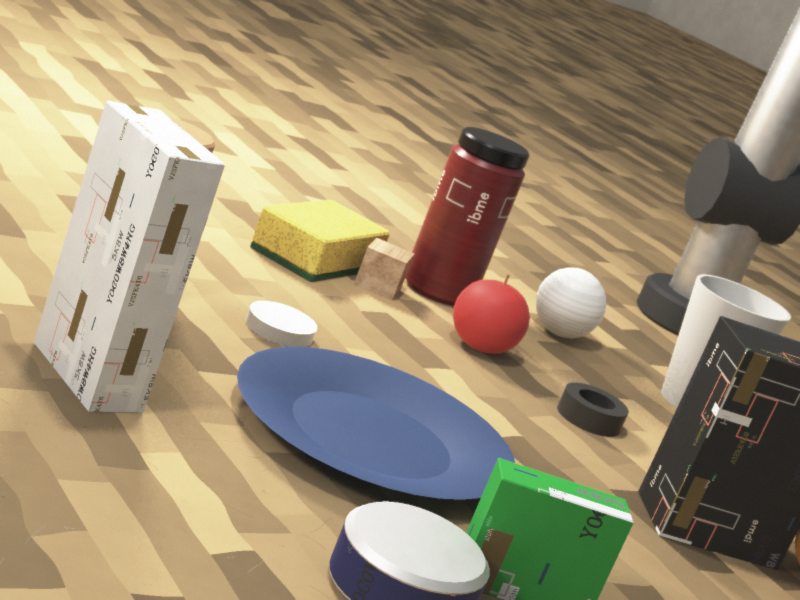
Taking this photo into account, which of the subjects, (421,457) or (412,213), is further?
(412,213)

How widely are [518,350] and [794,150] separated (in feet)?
1.286

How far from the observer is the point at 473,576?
2.508 ft

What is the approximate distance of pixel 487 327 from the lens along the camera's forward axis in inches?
46.34

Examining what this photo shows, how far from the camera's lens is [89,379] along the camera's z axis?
85.8 cm

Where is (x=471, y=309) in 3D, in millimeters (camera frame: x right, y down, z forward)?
(60, 8, 1182)

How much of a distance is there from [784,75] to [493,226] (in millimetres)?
360

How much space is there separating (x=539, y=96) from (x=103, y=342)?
1.858 metres

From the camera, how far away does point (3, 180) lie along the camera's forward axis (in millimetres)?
1179

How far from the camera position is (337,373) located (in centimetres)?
102.4

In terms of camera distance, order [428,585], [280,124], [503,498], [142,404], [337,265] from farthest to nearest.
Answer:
1. [280,124]
2. [337,265]
3. [142,404]
4. [503,498]
5. [428,585]

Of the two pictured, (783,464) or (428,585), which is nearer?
(428,585)

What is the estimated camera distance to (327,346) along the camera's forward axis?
3.592 feet

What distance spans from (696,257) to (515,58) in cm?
156.3

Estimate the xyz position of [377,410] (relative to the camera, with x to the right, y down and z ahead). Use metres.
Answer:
(-0.016, 0.078, 1.005)

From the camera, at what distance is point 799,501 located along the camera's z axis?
3.235ft

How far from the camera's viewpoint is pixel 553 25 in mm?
3831
